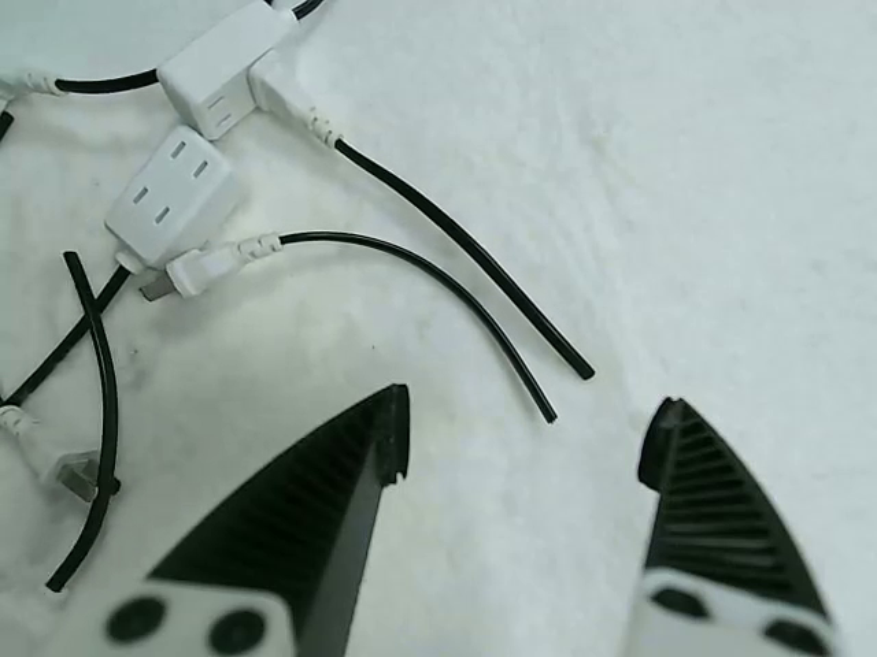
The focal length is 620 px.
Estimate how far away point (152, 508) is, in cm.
22.6
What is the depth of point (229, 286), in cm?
23.6
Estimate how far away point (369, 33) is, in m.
0.247
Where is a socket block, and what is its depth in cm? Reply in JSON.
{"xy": [171, 192], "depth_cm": 22.4}
